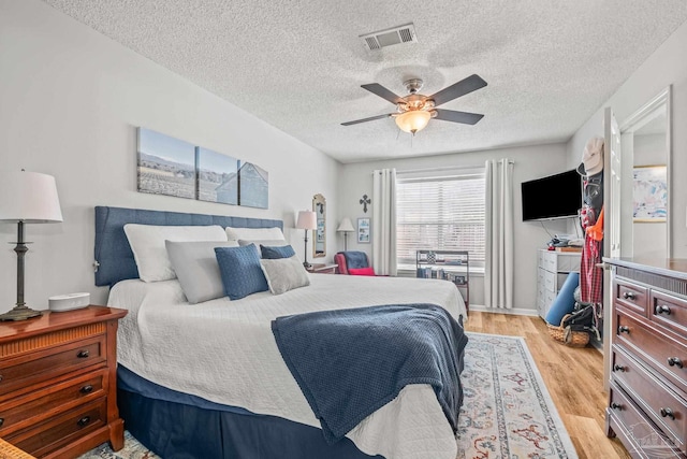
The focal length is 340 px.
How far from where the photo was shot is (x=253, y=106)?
3.52m

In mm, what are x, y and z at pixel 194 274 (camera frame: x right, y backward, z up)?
(-949, -2195, -288)

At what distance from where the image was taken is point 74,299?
1.85 metres

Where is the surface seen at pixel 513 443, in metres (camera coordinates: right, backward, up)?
(0.96, -1.94, -1.21)

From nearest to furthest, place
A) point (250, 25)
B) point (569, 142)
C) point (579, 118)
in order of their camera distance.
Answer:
point (250, 25)
point (579, 118)
point (569, 142)

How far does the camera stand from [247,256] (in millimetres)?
2455

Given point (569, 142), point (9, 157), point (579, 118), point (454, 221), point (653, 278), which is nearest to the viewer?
point (653, 278)

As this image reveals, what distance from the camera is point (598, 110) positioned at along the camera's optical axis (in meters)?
3.59

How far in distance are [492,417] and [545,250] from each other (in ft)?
9.81

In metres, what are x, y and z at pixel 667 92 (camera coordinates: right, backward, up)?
(2.15, -2.29, 0.91)

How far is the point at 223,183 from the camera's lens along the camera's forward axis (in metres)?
3.30

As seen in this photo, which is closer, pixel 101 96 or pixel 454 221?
pixel 101 96

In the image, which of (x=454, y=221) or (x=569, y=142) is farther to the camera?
(x=454, y=221)

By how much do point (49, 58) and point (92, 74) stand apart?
24 centimetres

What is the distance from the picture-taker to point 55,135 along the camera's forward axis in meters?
2.04

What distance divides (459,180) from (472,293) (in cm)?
182

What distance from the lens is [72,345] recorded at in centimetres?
165

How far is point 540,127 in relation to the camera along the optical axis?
418cm

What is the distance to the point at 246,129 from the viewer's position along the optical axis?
3.67 meters

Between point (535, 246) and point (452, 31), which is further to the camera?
point (535, 246)

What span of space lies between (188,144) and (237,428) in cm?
223

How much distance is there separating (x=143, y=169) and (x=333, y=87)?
1.70m

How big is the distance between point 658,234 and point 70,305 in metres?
4.87
